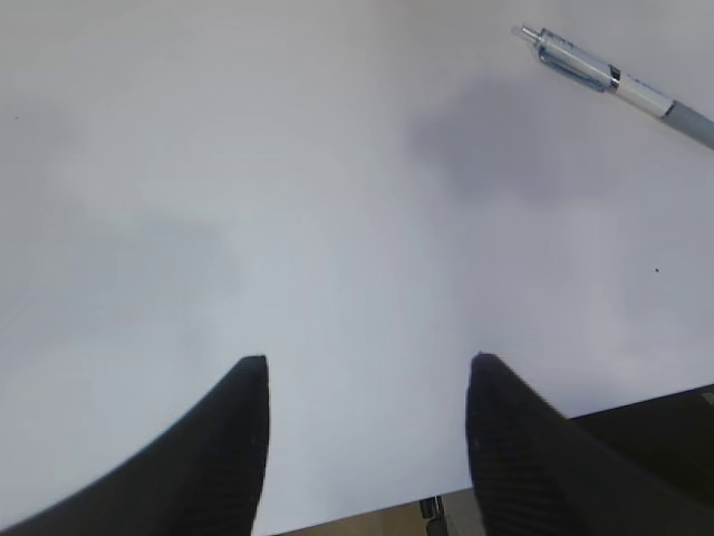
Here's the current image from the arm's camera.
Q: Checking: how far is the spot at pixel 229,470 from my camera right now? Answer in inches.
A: 3.6
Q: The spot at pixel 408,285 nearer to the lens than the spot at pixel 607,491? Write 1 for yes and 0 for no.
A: 0
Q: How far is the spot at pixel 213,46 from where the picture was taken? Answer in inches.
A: 13.0
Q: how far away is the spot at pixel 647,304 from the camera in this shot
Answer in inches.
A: 12.5
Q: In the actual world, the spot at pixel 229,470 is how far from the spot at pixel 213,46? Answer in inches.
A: 11.6
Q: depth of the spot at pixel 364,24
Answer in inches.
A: 12.9
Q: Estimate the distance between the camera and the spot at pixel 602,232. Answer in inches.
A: 12.6
